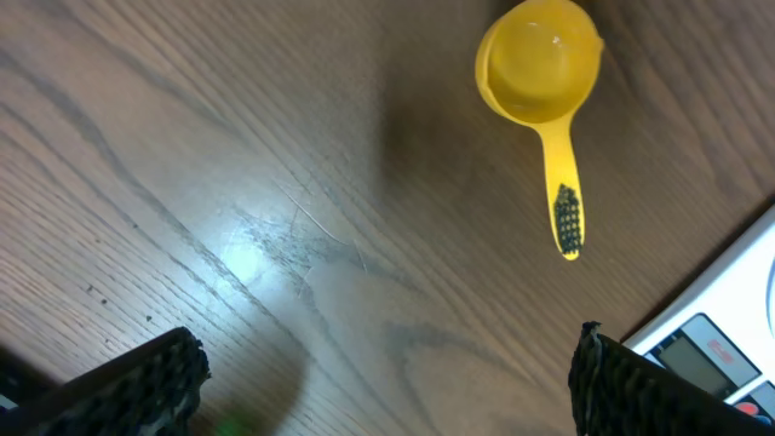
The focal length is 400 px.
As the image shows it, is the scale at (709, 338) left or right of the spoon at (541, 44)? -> right
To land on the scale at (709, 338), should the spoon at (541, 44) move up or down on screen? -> down
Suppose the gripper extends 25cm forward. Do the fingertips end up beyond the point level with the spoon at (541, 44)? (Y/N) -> Y
